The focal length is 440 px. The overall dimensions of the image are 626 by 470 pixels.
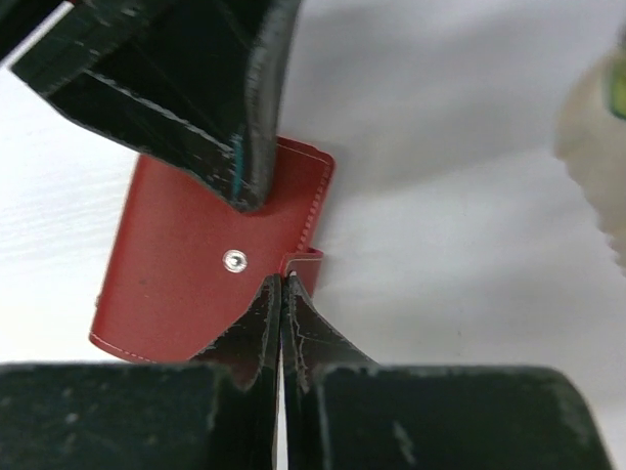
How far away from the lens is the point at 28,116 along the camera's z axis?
0.19 meters

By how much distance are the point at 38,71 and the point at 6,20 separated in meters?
0.02

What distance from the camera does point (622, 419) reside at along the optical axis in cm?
20.2

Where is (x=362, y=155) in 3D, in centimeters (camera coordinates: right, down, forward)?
(2.1, -3.4, 19.0)

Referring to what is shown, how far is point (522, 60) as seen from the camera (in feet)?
0.61

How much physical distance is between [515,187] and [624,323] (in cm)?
7.6

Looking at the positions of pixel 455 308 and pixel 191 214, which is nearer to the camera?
pixel 191 214

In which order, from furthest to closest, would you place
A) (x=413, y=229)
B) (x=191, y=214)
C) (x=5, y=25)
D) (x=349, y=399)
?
(x=413, y=229) > (x=191, y=214) > (x=5, y=25) > (x=349, y=399)

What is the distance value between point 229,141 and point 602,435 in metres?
0.20

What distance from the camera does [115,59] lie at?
108mm

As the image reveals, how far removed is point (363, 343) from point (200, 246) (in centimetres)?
8.3

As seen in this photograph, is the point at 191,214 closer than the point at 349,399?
No

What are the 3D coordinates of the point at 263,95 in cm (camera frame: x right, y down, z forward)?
(-1.3, -3.5, 11.1)

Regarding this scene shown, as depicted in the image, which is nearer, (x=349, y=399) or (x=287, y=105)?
(x=349, y=399)

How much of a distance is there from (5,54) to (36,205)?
0.388ft

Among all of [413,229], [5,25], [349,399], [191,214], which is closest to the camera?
[349,399]

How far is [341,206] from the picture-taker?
0.19 metres

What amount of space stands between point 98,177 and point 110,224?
0.070ft

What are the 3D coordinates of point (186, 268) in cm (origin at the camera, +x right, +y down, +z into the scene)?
(-5.1, 1.4, 17.5)

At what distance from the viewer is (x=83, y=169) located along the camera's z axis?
0.19 metres

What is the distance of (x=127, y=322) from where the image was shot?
0.17 metres

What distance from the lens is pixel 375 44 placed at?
0.609 ft

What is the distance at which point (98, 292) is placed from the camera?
19.5 cm
